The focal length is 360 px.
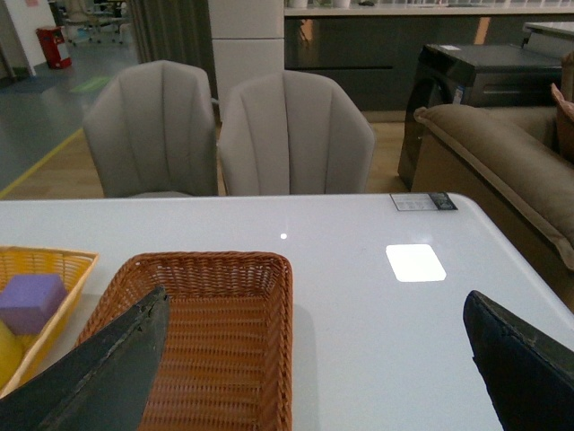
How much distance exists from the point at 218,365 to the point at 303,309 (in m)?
0.154

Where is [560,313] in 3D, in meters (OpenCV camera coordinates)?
(0.428, 0.147, 0.555)

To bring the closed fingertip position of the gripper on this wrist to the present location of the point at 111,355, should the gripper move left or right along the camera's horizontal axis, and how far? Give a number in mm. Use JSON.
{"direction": "left", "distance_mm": 43}

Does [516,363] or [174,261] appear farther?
[174,261]

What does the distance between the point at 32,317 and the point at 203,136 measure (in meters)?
0.776

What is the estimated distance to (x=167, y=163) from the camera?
1.239 m

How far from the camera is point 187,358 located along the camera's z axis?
0.457m

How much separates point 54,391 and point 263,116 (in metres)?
1.009

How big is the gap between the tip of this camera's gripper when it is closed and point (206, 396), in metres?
0.377

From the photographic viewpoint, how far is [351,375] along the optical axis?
0.453 m

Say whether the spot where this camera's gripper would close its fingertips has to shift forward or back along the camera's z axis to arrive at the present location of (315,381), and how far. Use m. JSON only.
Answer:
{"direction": "forward", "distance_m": 0.344}

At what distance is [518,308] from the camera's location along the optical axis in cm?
56.4

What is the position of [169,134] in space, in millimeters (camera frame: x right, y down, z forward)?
(-390, -283, 1177)

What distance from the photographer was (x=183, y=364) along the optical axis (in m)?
0.450

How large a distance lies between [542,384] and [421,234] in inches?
27.40

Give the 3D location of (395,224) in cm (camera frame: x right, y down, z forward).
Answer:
(23.2, 1.1, 76.3)

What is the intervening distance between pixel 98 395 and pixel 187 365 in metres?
0.419

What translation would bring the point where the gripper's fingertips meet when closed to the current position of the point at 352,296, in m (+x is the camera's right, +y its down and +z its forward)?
(0.097, 0.101, 0.472)

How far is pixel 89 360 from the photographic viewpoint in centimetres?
6.9

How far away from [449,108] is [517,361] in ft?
5.349

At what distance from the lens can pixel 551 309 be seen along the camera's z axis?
56.2 centimetres

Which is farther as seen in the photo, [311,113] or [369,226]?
[311,113]

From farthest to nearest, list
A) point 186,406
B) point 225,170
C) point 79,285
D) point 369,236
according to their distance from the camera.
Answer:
point 225,170 → point 369,236 → point 79,285 → point 186,406

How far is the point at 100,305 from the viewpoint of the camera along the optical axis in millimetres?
458

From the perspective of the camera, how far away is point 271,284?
1.761 feet

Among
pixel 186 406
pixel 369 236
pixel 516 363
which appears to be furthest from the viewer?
pixel 369 236

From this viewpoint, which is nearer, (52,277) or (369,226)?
(52,277)
